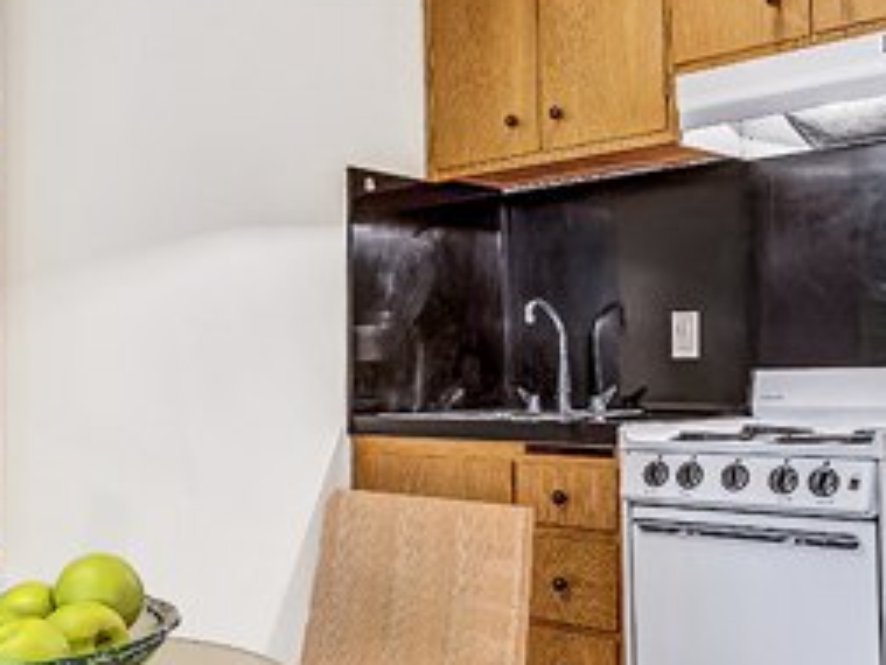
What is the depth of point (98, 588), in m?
1.285
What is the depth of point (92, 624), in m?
1.156
